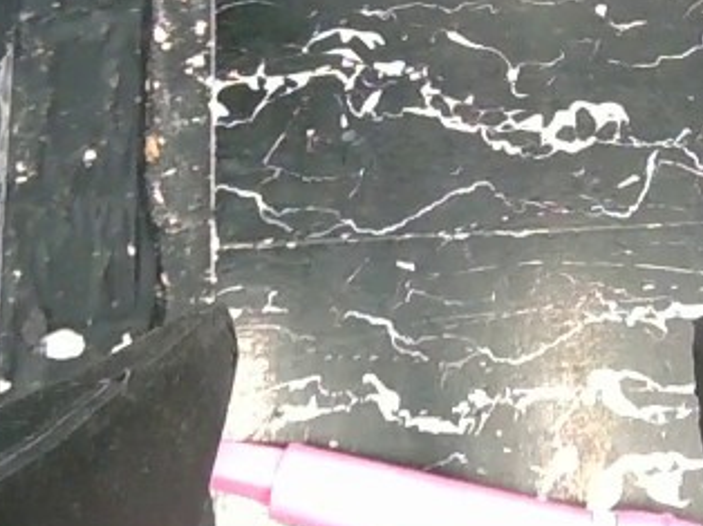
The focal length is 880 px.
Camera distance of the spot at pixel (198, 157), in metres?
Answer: The spot at pixel (198, 157) sits about 0.441 m away.
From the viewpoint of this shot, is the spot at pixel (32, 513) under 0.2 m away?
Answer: Yes
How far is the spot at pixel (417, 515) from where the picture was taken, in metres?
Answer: Maybe 0.363 m.
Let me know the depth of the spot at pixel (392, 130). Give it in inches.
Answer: The spot at pixel (392, 130) sits about 16.8 in away.
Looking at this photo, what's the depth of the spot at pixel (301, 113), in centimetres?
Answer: That's 43.3 cm.
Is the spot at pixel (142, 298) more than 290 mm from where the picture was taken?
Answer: Yes
